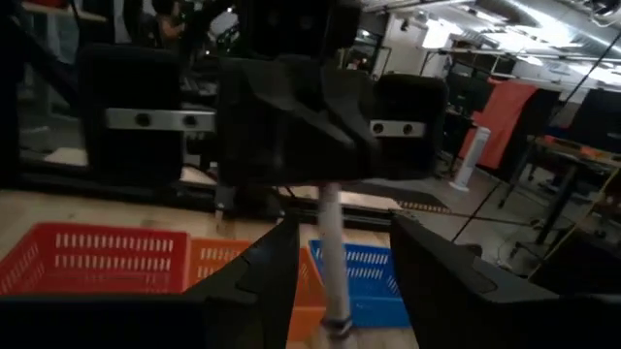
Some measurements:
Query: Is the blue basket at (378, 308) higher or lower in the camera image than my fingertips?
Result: lower
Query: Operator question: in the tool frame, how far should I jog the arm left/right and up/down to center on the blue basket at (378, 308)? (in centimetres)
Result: 6.6 centimetres right, then 22.1 centimetres down
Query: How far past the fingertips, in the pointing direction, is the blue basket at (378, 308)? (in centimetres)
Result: approx. 19.5 centimetres
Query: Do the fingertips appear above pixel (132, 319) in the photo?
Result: yes
